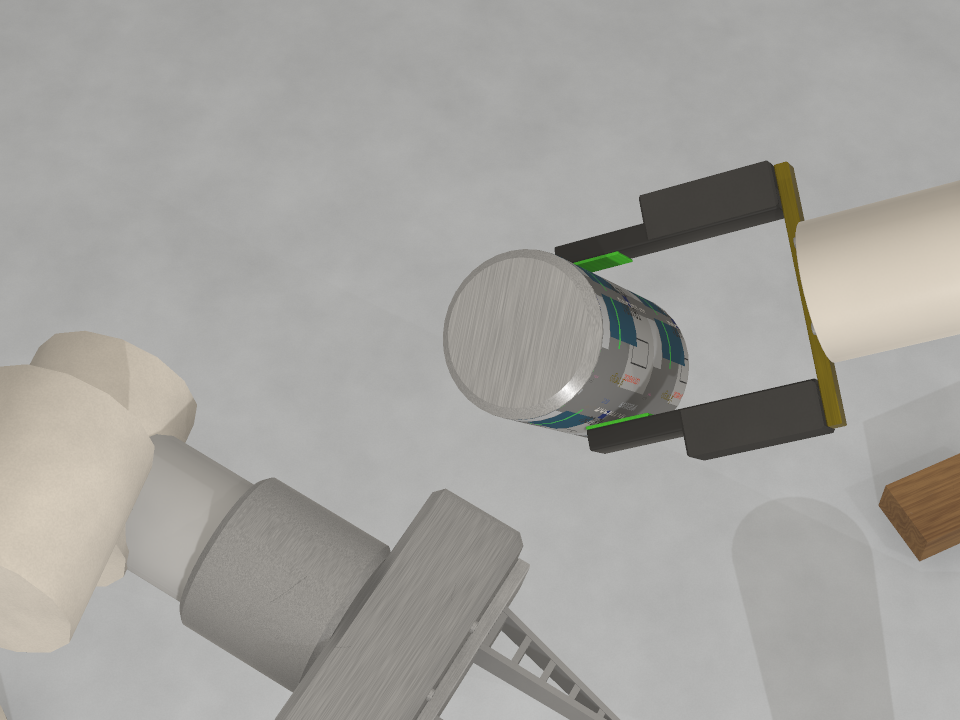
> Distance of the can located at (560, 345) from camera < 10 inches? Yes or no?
no
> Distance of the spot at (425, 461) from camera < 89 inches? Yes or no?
yes
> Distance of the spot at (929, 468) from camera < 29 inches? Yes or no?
no
